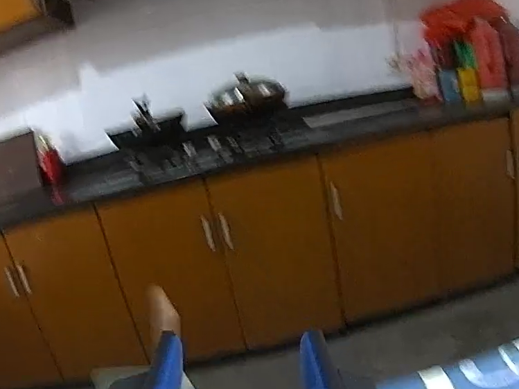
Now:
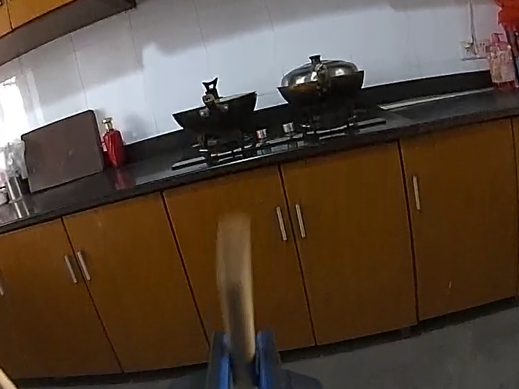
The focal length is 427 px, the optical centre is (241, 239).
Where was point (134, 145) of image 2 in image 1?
[71, 163]
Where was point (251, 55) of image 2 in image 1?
[183, 74]
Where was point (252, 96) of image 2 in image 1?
[181, 116]
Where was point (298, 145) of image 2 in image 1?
[226, 162]
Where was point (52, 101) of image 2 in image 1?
out of view
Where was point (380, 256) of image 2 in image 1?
[304, 263]
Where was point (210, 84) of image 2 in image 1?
[142, 104]
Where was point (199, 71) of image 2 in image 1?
[132, 90]
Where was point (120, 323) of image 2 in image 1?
[60, 334]
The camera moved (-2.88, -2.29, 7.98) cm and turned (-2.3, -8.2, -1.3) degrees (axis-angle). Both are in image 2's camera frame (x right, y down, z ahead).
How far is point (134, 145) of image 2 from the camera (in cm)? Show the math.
Match in image 1: (71, 163)
Lens distortion: too large to triangulate
Depth ≈ 181.0 cm
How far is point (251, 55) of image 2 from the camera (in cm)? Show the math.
Match in image 1: (183, 74)
Lens distortion: too large to triangulate
Depth ≈ 165.5 cm
